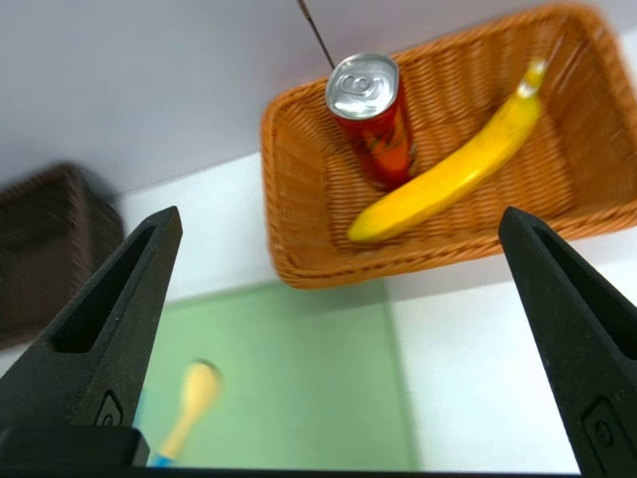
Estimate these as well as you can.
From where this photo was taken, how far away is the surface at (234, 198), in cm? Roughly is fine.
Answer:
~52 cm
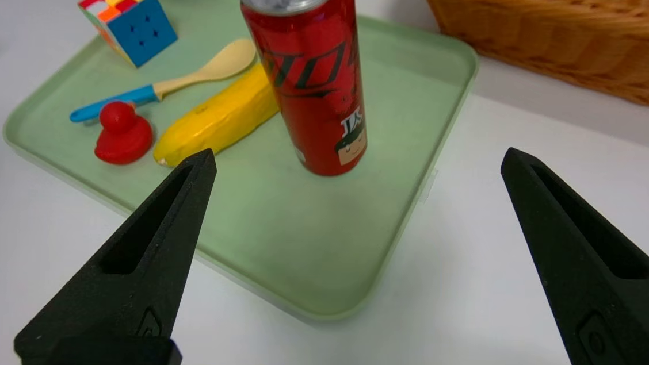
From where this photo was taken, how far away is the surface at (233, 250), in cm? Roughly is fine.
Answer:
~27 cm
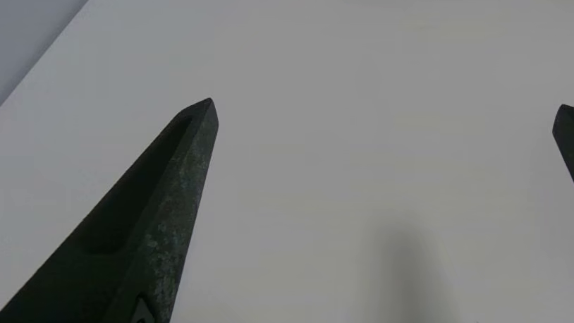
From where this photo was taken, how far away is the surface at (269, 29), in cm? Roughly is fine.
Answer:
~33 cm
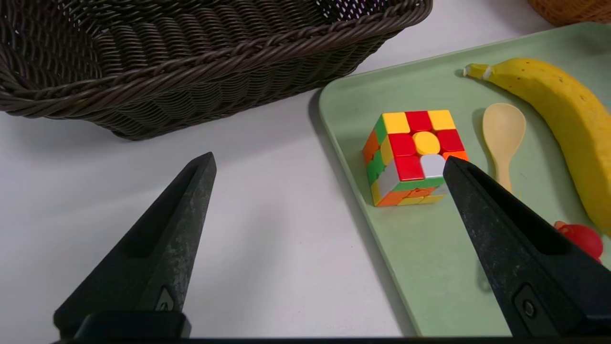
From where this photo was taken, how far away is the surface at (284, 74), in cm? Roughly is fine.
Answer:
~25 cm
